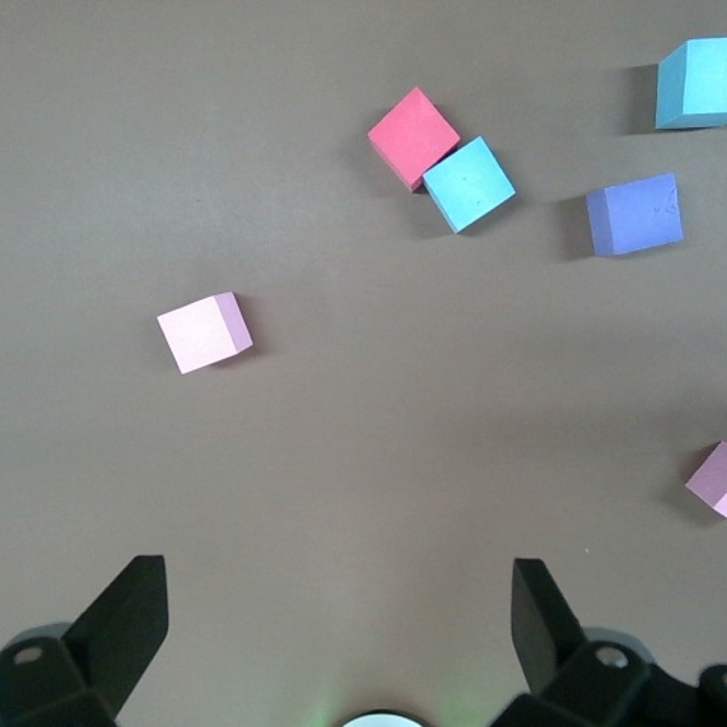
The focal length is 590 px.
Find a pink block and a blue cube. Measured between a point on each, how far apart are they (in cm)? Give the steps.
Pink block: at (412, 137), depth: about 51.6 cm
Blue cube: at (709, 82), depth: about 49.4 cm
Gap across the image: about 25.4 cm
Depth gap = 51.6 - 49.4 = 2.2 cm
Total distance = sqrt(gap across the image^2 + depth gap^2) = sqrt(25.4^2 + 2.2^2) = 25.5 cm
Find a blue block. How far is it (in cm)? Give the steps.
Pixel: (467, 182)
Edges: (437, 204), (497, 165)
Apparent size = sqrt((497 - 437)^2 + (204 - 165)^2) = 72 px
Physical size: about 6.2 cm
Depth = focal length * physical size / apparent size = 590 * 6.2 / 72 = 50.8 cm
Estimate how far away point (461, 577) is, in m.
0.654
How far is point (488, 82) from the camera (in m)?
0.559
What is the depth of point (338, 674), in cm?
68.8
